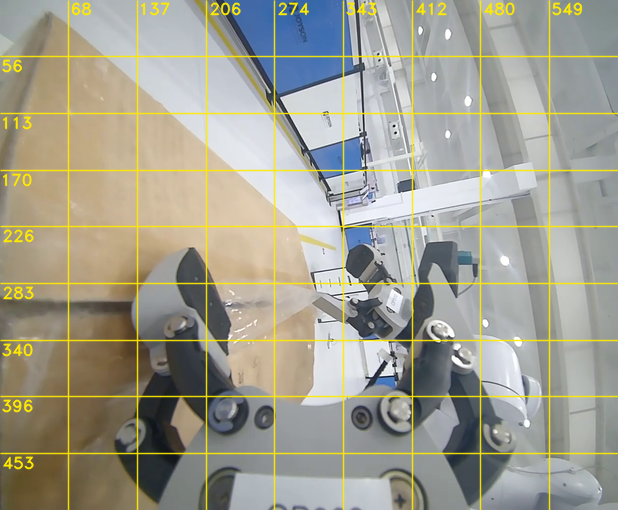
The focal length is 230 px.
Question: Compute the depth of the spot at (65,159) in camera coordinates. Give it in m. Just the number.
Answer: 0.08

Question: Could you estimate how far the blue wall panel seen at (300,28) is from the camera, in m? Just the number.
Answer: 1.91

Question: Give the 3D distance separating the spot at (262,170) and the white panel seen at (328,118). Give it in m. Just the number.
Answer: 1.57

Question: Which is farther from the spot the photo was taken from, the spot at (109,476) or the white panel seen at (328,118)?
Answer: white panel seen at (328,118)

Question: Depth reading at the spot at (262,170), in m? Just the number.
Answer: 2.17

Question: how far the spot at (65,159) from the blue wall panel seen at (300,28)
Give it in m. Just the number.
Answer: 2.67

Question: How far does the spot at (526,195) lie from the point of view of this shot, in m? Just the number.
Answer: 4.15

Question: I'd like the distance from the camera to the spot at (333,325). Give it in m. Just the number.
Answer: 3.70

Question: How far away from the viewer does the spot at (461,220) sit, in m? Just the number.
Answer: 5.95

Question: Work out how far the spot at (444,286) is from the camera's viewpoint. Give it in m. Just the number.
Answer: 0.10

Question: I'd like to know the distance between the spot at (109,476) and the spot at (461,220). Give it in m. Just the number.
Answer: 7.14

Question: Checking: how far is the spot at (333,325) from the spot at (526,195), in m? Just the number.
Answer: 4.37

